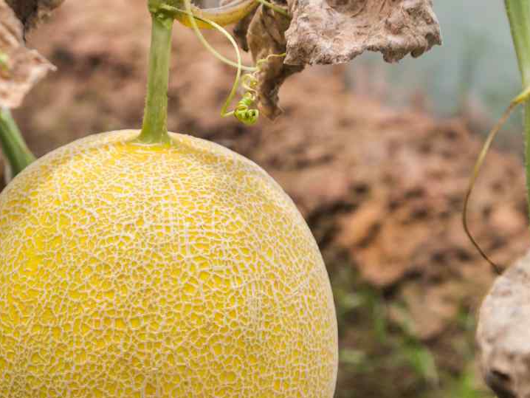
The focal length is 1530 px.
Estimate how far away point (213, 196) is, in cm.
54.9
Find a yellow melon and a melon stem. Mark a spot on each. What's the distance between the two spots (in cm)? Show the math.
Yellow melon: pixel (142, 351), depth ≈ 53.0 cm
Melon stem: pixel (11, 142), depth ≈ 63.9 cm
Gap in the image plane ≈ 9.9 cm
Depth gap = 63.9 - 53.0 = 10.9 cm
Total distance = √(gap in the image plane² + depth gap²) = √(9.9² + 10.9²) = 14.7 cm
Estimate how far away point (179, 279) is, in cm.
53.3
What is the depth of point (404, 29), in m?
0.524
